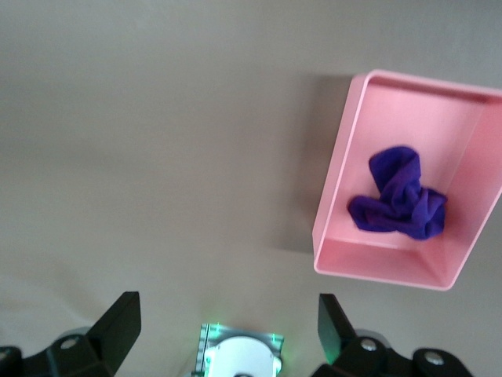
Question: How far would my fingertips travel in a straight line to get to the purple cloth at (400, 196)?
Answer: approximately 0.411 m

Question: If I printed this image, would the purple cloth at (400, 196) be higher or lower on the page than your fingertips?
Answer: higher

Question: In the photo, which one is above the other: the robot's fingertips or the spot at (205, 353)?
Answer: the robot's fingertips

